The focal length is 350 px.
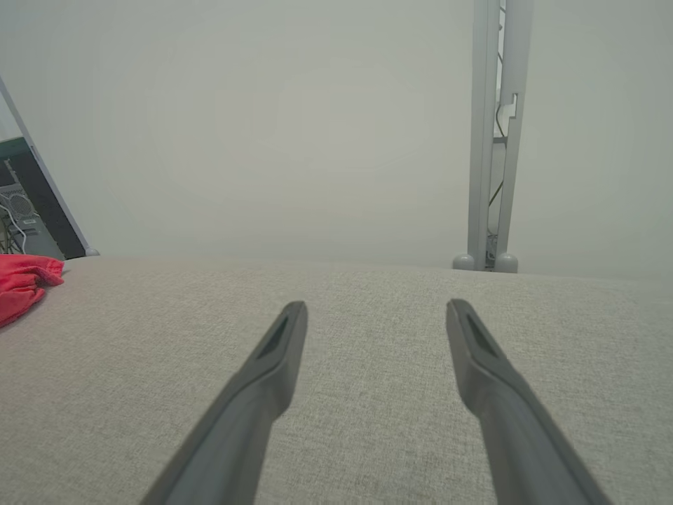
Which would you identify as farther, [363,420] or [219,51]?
[219,51]

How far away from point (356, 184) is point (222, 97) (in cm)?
28.4

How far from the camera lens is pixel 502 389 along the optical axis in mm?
68

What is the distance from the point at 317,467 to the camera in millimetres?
170

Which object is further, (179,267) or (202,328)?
(179,267)

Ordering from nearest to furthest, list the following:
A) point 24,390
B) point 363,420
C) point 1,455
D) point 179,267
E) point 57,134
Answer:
point 363,420 < point 1,455 < point 24,390 < point 179,267 < point 57,134

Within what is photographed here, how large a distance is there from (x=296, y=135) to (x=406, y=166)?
20.5cm

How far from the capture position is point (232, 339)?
0.283 meters

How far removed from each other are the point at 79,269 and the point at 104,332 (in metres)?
0.243

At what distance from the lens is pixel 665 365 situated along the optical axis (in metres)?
0.190

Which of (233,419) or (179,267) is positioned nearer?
(233,419)

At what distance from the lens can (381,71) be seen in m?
0.549

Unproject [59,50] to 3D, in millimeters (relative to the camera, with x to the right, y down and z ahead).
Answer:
(-538, -393, 734)

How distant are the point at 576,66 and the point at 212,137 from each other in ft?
2.035

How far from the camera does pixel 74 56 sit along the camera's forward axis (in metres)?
0.730

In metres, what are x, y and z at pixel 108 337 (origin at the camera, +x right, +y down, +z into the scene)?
(-0.201, 0.075, 0.317)

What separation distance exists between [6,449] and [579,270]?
0.730 m

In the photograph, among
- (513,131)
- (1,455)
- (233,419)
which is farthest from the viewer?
(513,131)

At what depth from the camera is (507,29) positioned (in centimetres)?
47.4

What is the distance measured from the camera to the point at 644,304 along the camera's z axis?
252 mm

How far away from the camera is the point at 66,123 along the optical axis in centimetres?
81.7

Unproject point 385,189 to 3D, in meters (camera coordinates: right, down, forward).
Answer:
(0.089, -0.113, 0.629)

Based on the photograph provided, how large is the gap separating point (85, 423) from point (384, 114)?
0.538m
